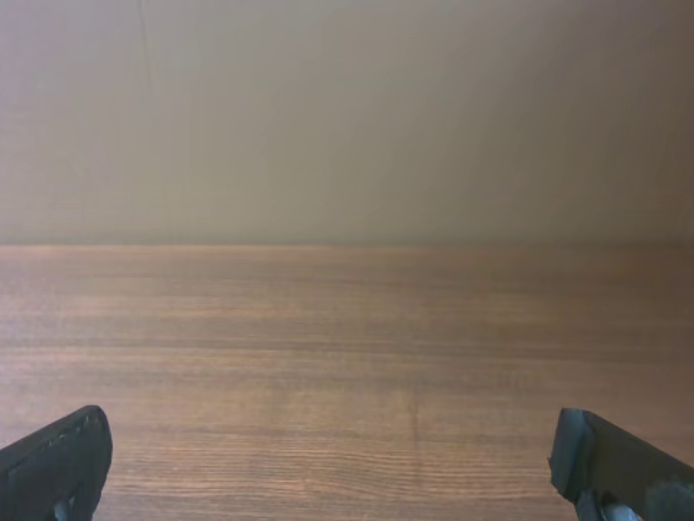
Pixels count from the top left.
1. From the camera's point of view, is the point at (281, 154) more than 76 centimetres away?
no
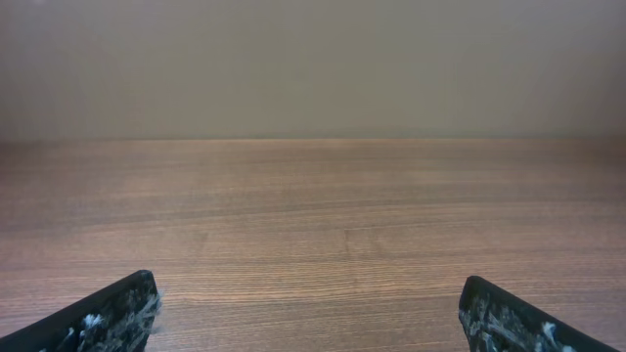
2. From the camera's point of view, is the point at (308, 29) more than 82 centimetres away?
no
